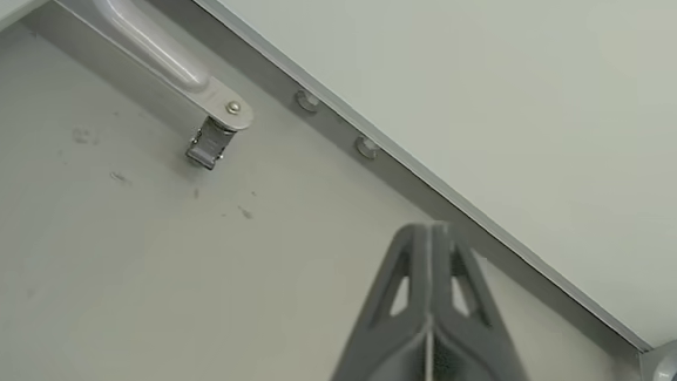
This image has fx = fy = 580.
the spot at pixel column 39, row 33 z distance from camera	24.4 inches
closer one (the spot at pixel column 566, row 254, the spot at pixel column 620, row 61)	The spot at pixel column 620, row 61
the spot at pixel column 252, row 254 depth	24.5 inches
closer to viewer the spot at pixel column 35, row 347 vs the spot at pixel column 560, row 184	The spot at pixel column 35, row 347
measured depth of the spot at pixel column 219, row 130	24.1 inches
Distance (the spot at pixel column 39, row 33, the spot at pixel column 252, row 254)	12.2 inches
